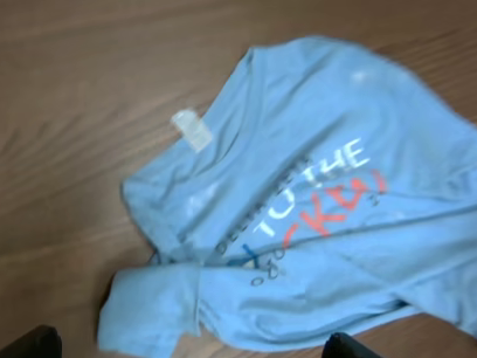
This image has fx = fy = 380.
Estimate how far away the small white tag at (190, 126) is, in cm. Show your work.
True size ≈ 4.7 cm
Edge pixels: (180, 112), (205, 145)
Apparent size = √((205 - 180)² + (145 - 112)²) = 41 px
Depth = focal length · true size / apparent size = 380 · 4.7 / 41 = 43.6 cm
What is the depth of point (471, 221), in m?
0.51
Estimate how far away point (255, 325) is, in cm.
43.9
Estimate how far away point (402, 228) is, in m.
0.48
